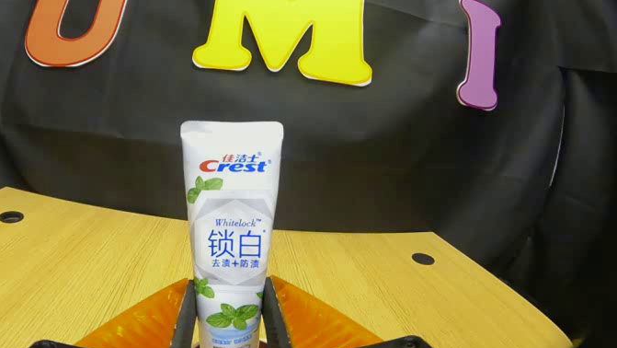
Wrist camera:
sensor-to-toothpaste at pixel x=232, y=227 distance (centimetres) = 10.6
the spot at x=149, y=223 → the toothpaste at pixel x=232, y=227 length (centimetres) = 53.0
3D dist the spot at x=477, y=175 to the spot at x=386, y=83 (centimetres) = 38.9
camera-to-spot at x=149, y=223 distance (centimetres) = 53.6
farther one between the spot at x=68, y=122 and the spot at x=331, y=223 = spot at x=331, y=223
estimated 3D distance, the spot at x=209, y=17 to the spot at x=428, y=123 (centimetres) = 53.8
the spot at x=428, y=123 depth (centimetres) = 63.6
